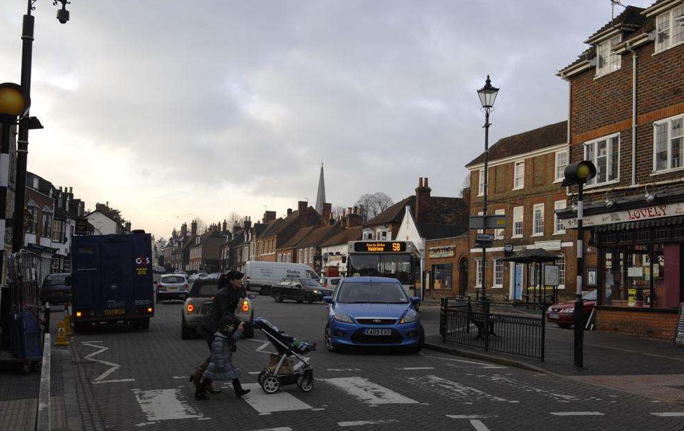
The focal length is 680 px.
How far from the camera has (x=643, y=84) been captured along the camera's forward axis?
65.7ft

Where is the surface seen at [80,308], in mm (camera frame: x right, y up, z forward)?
(-7384, -2643, 19261)

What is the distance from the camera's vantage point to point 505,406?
8536 mm

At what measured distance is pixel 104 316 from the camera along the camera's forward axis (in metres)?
19.4

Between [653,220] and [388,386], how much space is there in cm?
1195

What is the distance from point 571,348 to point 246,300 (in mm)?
7936

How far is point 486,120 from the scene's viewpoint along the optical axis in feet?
68.9

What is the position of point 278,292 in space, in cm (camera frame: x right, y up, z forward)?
(-400, -481, 4276)

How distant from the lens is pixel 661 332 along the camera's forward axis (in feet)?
60.6

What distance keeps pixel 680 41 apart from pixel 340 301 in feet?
39.8

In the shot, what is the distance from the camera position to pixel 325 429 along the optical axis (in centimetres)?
720

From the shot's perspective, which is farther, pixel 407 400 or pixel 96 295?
pixel 96 295

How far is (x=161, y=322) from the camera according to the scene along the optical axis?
77.8ft

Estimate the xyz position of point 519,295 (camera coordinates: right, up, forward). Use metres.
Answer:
(11.33, -5.11, 43.38)

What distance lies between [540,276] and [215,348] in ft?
99.6

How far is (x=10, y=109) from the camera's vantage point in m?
6.42

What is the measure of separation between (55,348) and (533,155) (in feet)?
115

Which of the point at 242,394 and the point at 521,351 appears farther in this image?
the point at 521,351

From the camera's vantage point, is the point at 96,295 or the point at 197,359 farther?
the point at 96,295

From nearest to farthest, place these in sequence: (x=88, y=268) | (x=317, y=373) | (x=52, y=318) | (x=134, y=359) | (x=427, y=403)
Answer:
(x=427, y=403)
(x=317, y=373)
(x=134, y=359)
(x=88, y=268)
(x=52, y=318)

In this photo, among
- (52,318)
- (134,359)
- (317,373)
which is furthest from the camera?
(52,318)

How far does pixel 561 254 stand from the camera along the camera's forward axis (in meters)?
40.7

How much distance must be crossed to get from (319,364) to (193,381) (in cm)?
354
